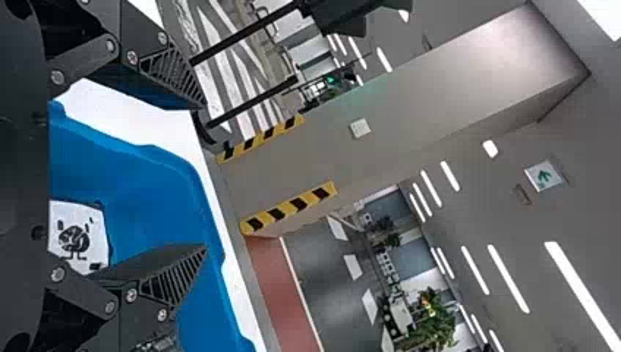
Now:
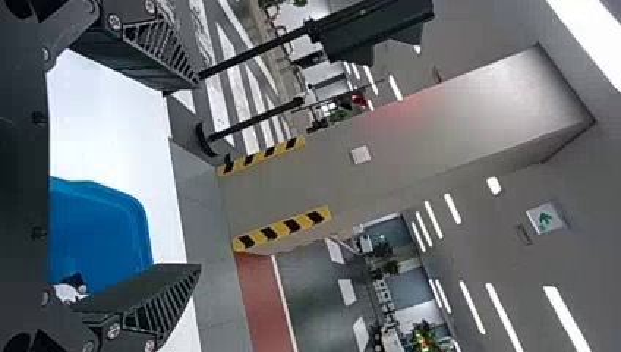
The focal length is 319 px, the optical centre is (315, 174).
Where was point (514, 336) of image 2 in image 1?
[518, 293]
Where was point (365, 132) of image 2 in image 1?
[362, 105]
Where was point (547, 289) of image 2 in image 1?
[548, 245]
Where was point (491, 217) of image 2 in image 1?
[489, 181]
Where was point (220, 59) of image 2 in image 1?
[206, 45]
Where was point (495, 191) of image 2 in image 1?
[492, 154]
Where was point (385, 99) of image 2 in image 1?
[375, 72]
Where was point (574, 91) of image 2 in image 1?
[568, 45]
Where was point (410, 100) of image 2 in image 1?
[405, 69]
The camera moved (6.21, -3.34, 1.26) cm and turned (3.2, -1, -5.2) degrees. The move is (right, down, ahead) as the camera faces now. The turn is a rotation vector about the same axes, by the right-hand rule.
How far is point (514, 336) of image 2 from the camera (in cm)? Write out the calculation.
Same point in image 1: (518, 293)
Lens distortion: small
With the camera's turn undone = (518, 293) rotated by (-3.2, 1, 5.2) degrees = (518, 334)
Shift in x = 518 - 514 = 4 px, too small to triangulate
Estimated depth ≈ 533.4 cm
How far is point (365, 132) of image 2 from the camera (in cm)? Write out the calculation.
Same point in image 1: (362, 105)
Lens distortion: small
With the camera's turn undone = (362, 105) rotated by (-3.2, 1, 5.2) degrees = (372, 128)
Shift in x = 372 - 365 = 7 px, too small to triangulate
Estimated depth ≈ 246.7 cm
